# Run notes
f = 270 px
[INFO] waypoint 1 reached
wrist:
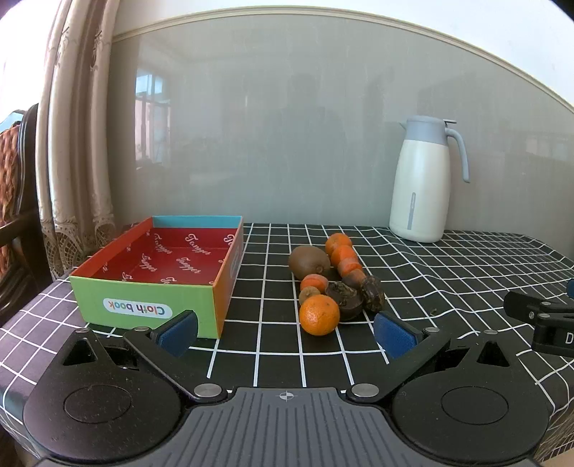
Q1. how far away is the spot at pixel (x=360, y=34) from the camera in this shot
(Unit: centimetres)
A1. 48.6cm

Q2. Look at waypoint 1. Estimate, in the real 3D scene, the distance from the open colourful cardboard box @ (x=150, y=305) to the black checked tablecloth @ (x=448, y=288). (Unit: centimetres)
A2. 38.8cm

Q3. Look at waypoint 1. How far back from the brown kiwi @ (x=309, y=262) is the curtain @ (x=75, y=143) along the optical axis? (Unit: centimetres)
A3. 13.6cm

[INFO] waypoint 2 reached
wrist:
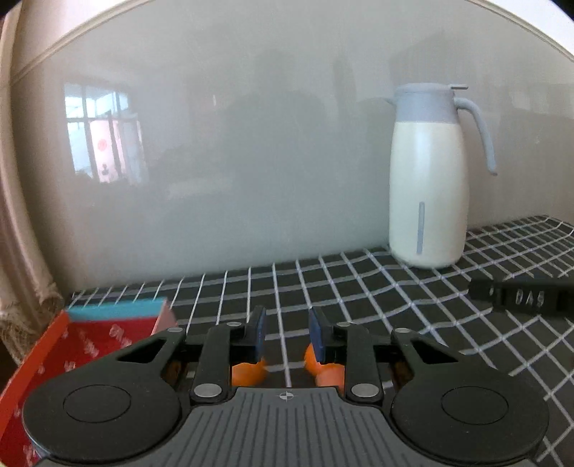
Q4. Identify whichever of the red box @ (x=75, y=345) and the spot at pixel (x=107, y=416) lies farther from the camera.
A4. The red box @ (x=75, y=345)

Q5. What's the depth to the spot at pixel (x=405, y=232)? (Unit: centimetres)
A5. 36.7cm

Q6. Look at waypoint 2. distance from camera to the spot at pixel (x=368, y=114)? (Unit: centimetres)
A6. 39.4cm

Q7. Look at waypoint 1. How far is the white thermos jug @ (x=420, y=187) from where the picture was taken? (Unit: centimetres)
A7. 48.9cm

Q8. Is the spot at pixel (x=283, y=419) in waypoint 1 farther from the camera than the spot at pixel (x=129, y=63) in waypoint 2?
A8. No

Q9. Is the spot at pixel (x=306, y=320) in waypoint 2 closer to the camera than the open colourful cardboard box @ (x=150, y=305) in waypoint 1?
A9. No

